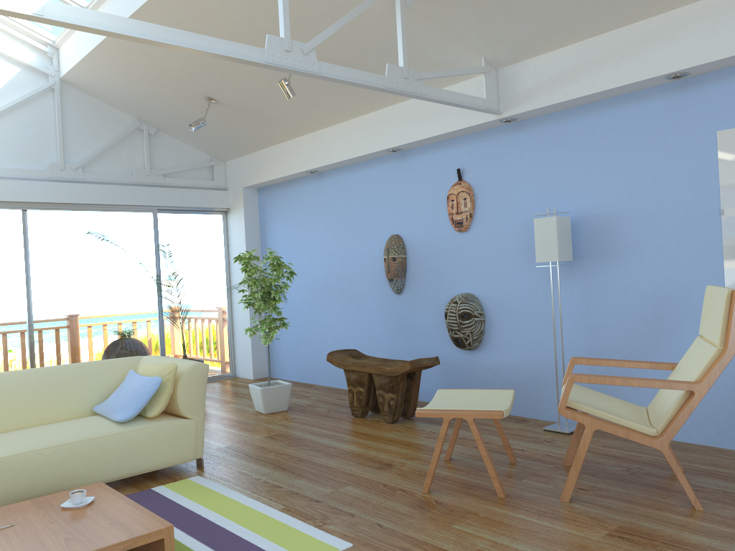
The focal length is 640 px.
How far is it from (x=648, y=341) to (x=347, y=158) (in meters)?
3.07

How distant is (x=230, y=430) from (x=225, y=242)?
3206 millimetres

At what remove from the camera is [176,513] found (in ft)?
10.2

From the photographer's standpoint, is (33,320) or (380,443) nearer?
(380,443)

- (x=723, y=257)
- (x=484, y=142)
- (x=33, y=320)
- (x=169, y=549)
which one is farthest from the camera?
(x=33, y=320)

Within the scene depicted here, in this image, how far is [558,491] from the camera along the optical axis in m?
3.17

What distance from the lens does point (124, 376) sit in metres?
4.25

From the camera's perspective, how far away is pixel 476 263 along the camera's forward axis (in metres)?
5.04

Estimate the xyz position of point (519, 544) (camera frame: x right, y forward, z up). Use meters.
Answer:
(0.62, 2.59, -1.10)

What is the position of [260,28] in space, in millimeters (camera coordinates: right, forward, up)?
(-793, 4735, 1839)

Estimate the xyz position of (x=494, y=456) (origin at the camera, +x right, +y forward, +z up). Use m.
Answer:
(0.76, 3.81, -1.09)

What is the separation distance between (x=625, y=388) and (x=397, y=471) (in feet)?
5.43

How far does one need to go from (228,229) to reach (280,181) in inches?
40.8

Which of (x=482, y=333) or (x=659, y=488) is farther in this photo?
(x=482, y=333)

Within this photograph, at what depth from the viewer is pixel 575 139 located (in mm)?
4360

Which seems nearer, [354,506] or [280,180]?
[354,506]

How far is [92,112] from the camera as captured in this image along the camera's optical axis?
6.59 m

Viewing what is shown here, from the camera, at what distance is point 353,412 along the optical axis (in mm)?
5071

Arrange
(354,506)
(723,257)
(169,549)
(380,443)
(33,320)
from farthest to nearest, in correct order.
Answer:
(33,320) > (380,443) > (723,257) > (354,506) > (169,549)

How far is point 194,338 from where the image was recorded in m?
7.28

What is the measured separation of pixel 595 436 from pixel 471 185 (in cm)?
209

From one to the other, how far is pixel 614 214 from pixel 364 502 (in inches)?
96.6

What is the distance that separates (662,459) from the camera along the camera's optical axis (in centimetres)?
359
